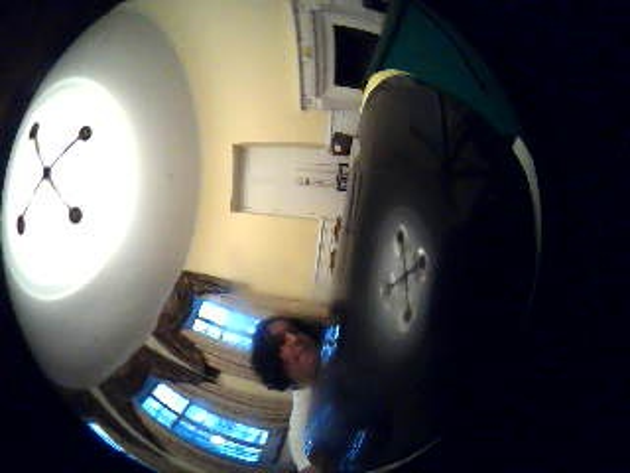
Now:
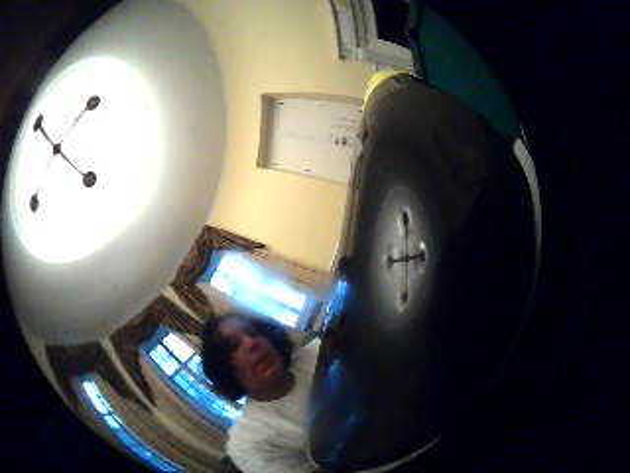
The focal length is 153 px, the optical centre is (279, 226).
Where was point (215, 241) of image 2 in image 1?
[195, 285]
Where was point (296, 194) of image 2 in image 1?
[270, 233]
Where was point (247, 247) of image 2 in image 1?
[227, 288]
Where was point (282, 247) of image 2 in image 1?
[261, 285]
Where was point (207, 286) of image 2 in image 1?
[192, 333]
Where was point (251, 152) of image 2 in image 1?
[223, 199]
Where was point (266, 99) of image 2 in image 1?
[237, 148]
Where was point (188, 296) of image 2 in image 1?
[173, 344]
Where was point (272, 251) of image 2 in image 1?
[251, 290]
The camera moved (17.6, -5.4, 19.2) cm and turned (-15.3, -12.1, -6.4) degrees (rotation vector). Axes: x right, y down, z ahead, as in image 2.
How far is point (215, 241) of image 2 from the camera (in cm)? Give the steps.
Same point in image 1: (195, 285)
Lens distortion: too large to triangulate
Depth by eye ≈ 291.1 cm
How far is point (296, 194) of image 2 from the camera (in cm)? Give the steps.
Same point in image 1: (270, 233)
Lens distortion: small
With the camera's turn undone = (270, 233) rotated by (15.3, 12.1, 6.4) degrees = (304, 192)
Disparity in x = 304 - 296 = 8 px, too small to triangulate
Depth by eye ≈ 268.5 cm
